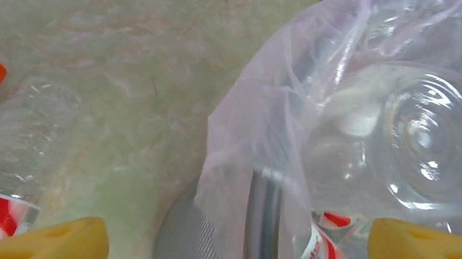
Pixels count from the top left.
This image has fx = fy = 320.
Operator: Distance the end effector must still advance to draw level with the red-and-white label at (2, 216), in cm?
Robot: 9.6 cm
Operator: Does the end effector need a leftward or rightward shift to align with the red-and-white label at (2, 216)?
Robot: left
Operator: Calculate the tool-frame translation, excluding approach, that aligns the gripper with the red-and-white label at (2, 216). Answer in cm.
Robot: left by 17.5 cm, then down by 10.8 cm
